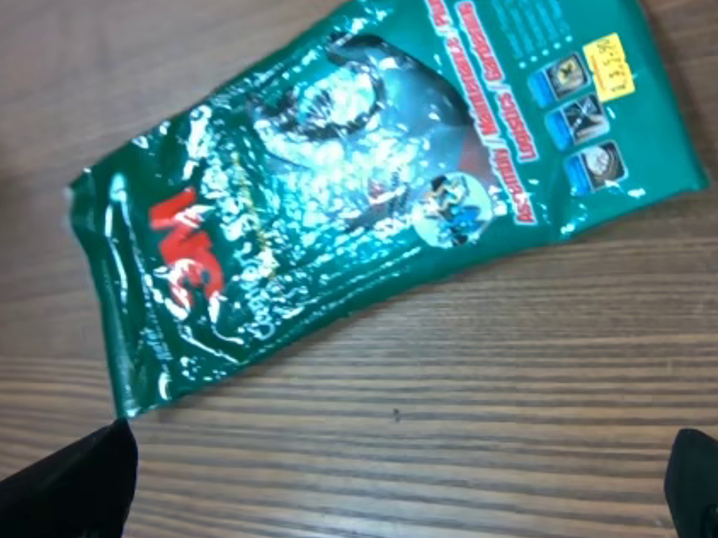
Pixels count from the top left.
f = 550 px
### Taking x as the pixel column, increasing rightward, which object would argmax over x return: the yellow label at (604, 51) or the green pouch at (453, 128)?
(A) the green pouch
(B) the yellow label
B

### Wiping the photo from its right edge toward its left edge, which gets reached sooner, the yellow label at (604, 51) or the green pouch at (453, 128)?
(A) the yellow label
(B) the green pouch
A

